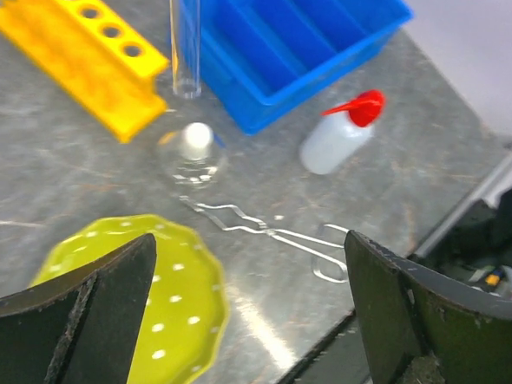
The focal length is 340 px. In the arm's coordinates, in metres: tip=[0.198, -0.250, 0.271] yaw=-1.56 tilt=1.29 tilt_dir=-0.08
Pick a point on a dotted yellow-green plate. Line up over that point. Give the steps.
Dotted yellow-green plate: at (184, 322)
Where the gripper would land: (187, 302)
Offset right in the image: about -0.001 m
Offset up in the image: about -0.020 m
Image right, in the arm's axes = (cos(yaw), sin(yaw)) = (cos(-1.56), sin(-1.56)) = (0.011, -1.000)
Image up, in the arm's axes = (-sin(yaw), cos(yaw)) = (1.000, 0.011)
Move = offset right * image right + offset up * image up = -0.001 * (0.011, -1.000) + (-0.020) * (1.000, 0.011) = (-0.020, 0.001) m
Goal = tip + move = (0.198, -0.250) + (-0.020, 0.001) = (0.178, -0.249) m
Length of the move = sqrt((-0.020)^2 + 0.001^2) = 0.02002 m
Lined up to begin with (within 0.02 m)? 0.02002 >= 0.02, so no
